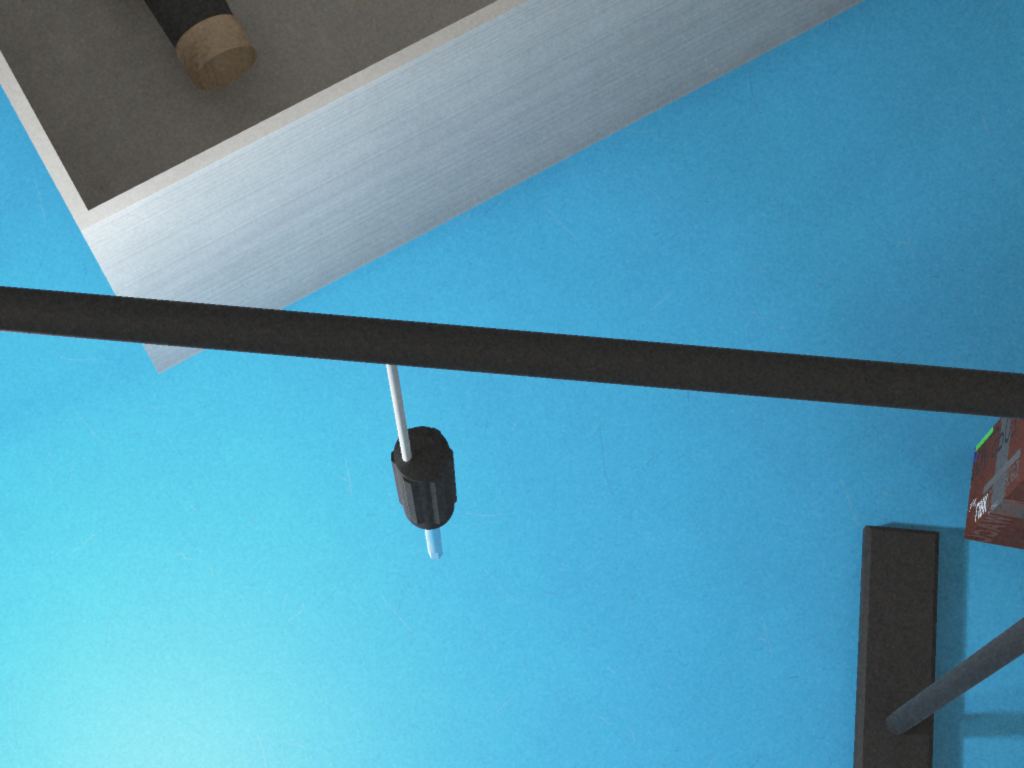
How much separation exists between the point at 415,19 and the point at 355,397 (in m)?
0.17

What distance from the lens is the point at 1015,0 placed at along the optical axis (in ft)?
3.04

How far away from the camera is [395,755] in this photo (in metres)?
0.83

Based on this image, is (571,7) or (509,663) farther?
(509,663)

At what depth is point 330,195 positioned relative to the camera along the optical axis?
80.2cm

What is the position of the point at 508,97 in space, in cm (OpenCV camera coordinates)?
(-0.1, -11.2, 80.9)

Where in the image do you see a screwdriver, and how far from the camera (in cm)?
[426, 483], 48.6 cm

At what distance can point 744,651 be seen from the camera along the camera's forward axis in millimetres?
844

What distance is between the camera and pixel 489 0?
92.3cm

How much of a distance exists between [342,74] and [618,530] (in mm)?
236

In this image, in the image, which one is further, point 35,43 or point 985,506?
point 35,43

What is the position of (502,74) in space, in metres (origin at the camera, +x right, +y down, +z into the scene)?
(-0.004, -0.117, 0.785)

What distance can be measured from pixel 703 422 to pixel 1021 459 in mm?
149

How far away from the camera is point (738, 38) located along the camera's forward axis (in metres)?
0.89

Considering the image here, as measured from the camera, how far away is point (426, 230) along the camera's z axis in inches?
35.14

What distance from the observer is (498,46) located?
76.0 cm

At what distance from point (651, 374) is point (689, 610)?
0.47m
